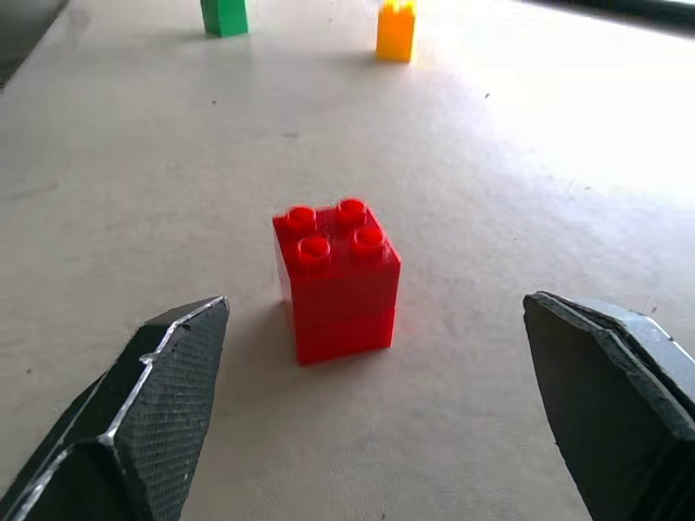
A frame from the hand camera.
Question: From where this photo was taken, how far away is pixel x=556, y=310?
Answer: About 3.4 inches

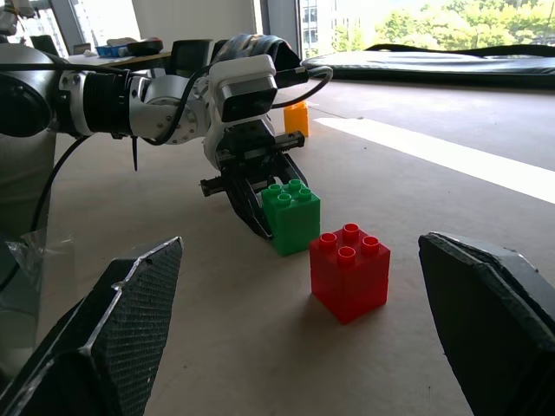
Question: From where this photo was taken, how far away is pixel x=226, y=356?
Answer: About 6.9 inches

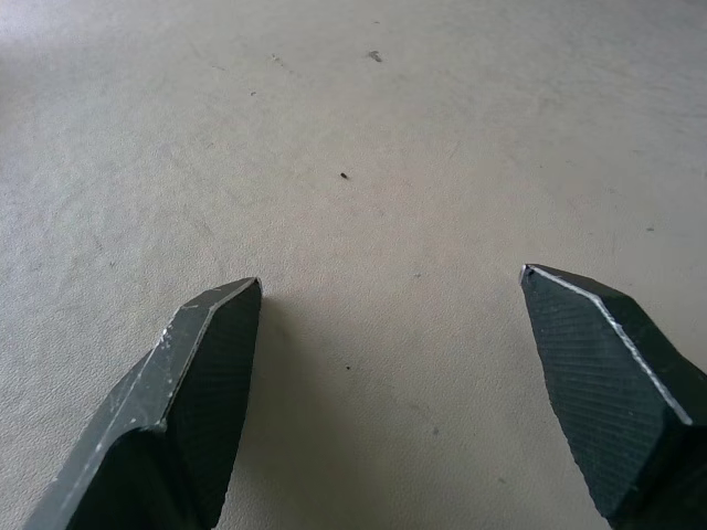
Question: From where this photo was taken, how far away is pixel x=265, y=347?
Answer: About 4.0 inches

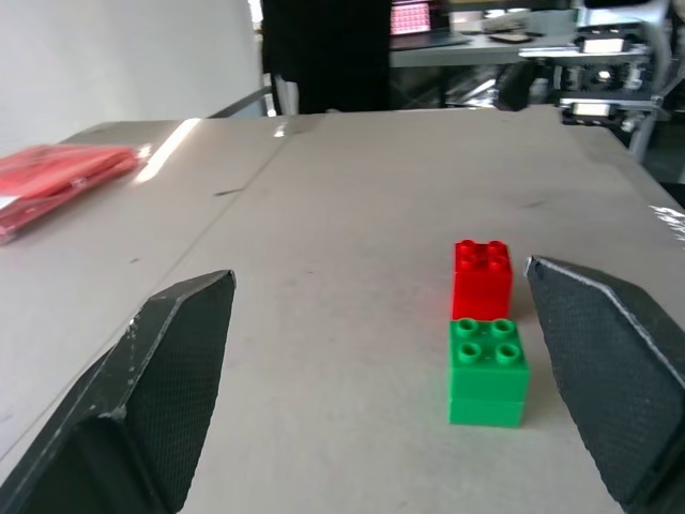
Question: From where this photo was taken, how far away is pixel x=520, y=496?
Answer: About 6.3 inches

